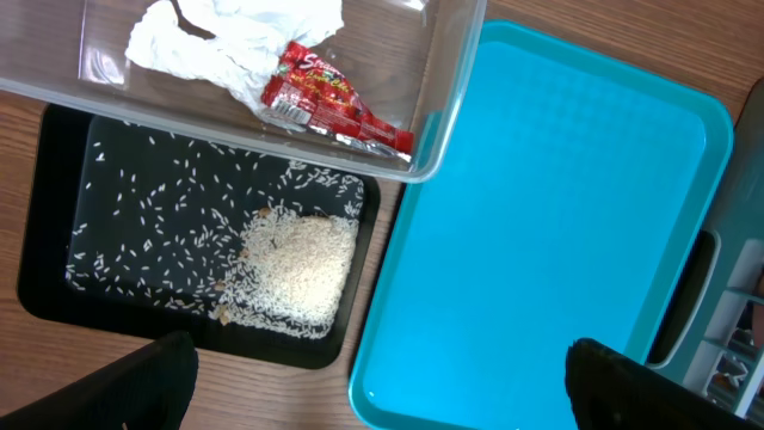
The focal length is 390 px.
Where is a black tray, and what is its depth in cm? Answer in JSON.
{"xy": [88, 308], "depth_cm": 35.0}
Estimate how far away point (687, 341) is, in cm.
38.4
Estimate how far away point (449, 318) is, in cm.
39.5
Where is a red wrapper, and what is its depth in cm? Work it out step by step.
Position in the image: (312, 96)
Endpoints: (277, 72), (409, 153)
Span in pixels = sqrt((409 - 277)^2 + (153 - 72)^2) = 155 px
True span: about 12.7 cm
Distance from the camera = focal length * true span / span in pixels = 390 * 12.7 / 155 = 32.0 cm
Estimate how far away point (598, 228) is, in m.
0.397
